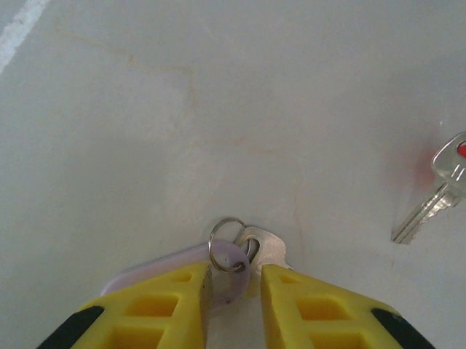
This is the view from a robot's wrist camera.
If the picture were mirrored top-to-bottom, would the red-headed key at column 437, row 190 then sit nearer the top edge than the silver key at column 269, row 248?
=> no
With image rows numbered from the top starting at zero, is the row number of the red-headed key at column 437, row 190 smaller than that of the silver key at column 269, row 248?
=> yes
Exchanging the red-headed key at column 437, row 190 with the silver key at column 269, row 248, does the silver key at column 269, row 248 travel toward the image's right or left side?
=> right
